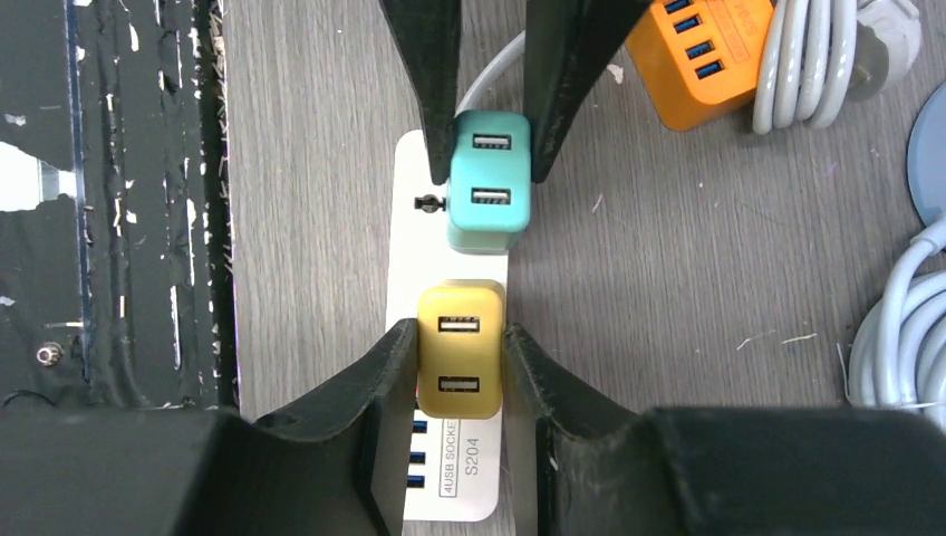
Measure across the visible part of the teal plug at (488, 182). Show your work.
Actual size: about 2.6 cm
Opposite edges: (447, 181), (531, 184)
Size in the image = sqrt((531 - 447)^2 + (184 - 181)^2) = 84 px
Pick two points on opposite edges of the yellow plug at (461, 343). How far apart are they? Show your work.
Actual size: about 4.1 cm
Opposite edges: (461, 280), (461, 418)
Size in the image = 418 - 280 = 138 px
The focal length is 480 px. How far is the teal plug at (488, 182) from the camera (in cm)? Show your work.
Depth = focal length * actual size / size in the image = 480 * 2.6 / 84 = 14.9 cm
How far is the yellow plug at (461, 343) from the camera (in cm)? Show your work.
Depth = focal length * actual size / size in the image = 480 * 4.1 / 138 = 14.3 cm
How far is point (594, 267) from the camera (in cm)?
22.8
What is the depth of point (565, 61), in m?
0.124
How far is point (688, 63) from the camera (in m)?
0.202
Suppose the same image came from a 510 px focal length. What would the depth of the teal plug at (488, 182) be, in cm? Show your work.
Depth = focal length * actual size / size in the image = 510 * 2.6 / 84 = 15.8 cm
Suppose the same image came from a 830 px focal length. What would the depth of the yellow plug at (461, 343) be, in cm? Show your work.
Depth = focal length * actual size / size in the image = 830 * 4.1 / 138 = 24.7 cm
